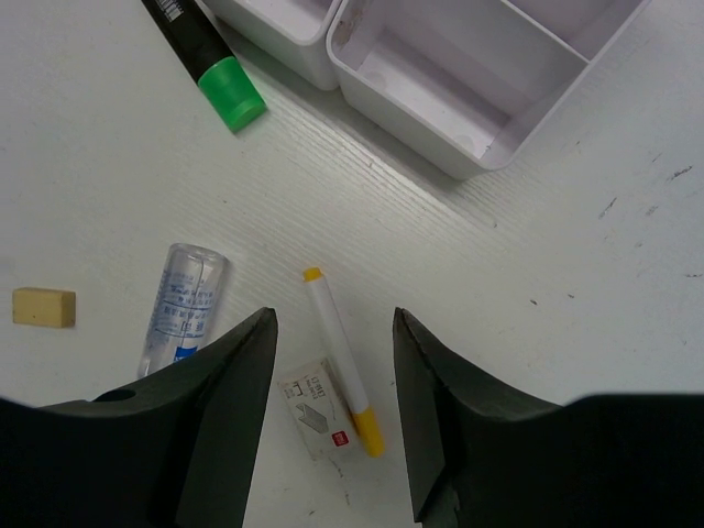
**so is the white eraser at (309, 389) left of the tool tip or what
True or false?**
True.

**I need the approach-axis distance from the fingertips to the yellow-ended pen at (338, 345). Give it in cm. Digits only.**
5.0

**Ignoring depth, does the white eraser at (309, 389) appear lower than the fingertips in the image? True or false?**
True.

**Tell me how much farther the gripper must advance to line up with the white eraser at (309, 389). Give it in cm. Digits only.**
2.6

